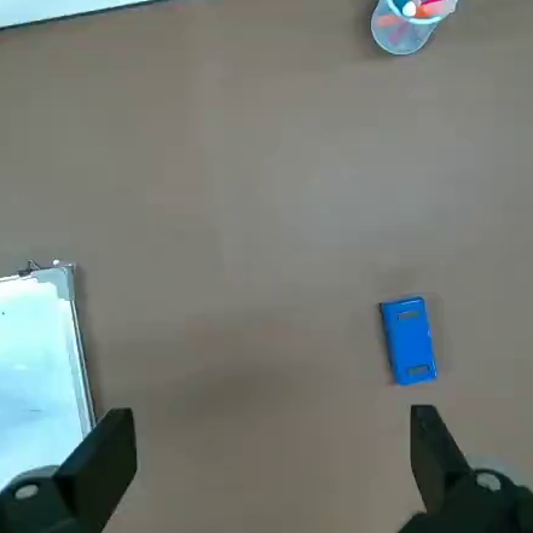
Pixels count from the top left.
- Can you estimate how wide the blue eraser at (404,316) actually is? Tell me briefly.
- About 5.6cm across.
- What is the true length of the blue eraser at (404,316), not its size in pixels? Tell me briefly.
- 11.0cm.
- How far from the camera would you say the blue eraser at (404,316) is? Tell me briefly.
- I'd say 60.0cm.
